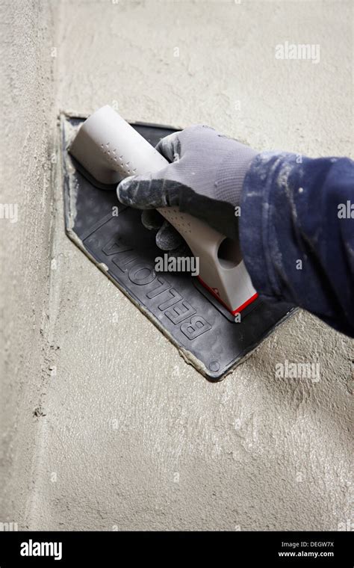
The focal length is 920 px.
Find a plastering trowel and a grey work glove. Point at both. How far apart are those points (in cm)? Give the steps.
Plastering trowel: at (138, 247), depth ≈ 83.8 cm
Grey work glove: at (192, 183), depth ≈ 75.3 cm
Offset in the image plane ≈ 6.8 cm
Depth offset = 83.8 - 75.3 = 8.5 cm
Total distance = sqrt(offset in the image plane^2 + depth offset^2) = sqrt(6.8^2 + 8.5^2) = 10.9 cm
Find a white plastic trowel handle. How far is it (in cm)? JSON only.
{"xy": [141, 158], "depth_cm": 81.8}
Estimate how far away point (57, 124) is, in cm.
89.3
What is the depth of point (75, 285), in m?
0.821
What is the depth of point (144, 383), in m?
0.779
